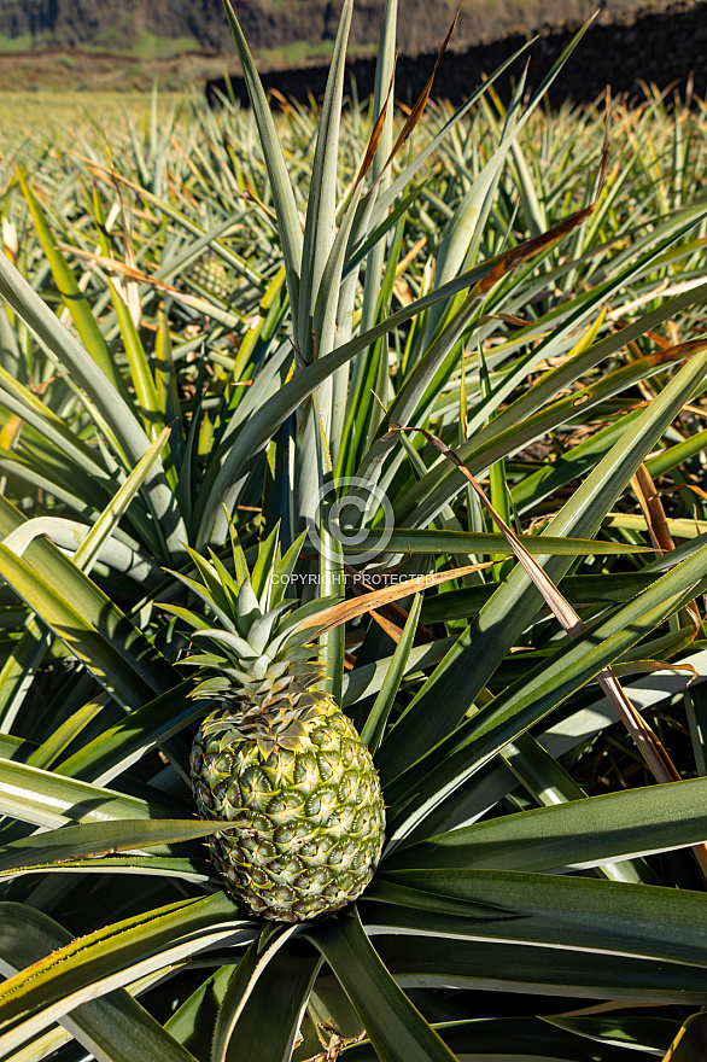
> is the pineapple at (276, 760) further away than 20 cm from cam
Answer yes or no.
Yes
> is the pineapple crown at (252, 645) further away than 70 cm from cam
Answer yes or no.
No
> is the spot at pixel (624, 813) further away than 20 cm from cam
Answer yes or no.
Yes
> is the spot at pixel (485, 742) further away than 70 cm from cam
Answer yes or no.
No
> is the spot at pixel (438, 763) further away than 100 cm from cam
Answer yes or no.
No
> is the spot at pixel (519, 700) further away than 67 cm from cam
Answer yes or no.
No
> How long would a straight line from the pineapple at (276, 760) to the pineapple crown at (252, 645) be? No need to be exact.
7 cm
